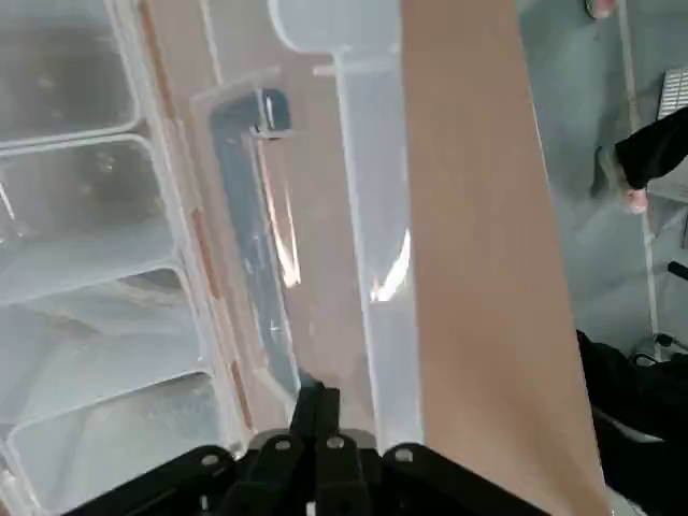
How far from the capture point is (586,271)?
160.4 centimetres

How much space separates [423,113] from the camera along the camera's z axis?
0.31 m

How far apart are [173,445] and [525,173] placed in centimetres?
34.2

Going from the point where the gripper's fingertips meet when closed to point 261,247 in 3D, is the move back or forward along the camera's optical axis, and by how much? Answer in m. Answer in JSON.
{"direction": "forward", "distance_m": 0.026}

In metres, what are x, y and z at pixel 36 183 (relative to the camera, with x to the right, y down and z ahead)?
(-0.172, -0.043, 0.230)

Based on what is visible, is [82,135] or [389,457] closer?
[389,457]

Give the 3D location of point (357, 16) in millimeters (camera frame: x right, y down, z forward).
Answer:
(3, -64, 109)

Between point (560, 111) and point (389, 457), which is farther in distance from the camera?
point (560, 111)

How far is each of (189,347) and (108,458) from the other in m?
0.08

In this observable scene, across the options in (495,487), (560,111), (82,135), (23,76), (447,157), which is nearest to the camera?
(495,487)

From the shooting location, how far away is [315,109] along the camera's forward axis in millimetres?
130

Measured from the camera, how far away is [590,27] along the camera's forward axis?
1306 millimetres

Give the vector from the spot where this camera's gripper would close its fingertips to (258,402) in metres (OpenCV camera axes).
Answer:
(-0.037, 0.020, 0.063)

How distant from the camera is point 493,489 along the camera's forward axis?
8.9 cm

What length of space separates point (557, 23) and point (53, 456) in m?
1.55

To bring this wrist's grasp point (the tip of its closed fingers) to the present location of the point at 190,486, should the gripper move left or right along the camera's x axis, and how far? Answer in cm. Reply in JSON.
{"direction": "left", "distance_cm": 2.7}

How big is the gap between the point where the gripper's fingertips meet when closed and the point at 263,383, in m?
0.07

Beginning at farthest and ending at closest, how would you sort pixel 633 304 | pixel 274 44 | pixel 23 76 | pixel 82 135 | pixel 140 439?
pixel 633 304 → pixel 140 439 → pixel 23 76 → pixel 82 135 → pixel 274 44

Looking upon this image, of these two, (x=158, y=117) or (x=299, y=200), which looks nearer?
(x=299, y=200)

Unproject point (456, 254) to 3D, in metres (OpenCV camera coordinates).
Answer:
(0.097, -0.005, 0.364)

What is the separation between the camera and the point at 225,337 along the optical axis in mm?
211

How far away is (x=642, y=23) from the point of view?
136.7cm

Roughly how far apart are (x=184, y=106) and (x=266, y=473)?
167 mm

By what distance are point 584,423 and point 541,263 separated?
0.26m

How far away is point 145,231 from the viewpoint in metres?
0.23

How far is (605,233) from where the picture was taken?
158.3cm

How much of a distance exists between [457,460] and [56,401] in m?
0.40
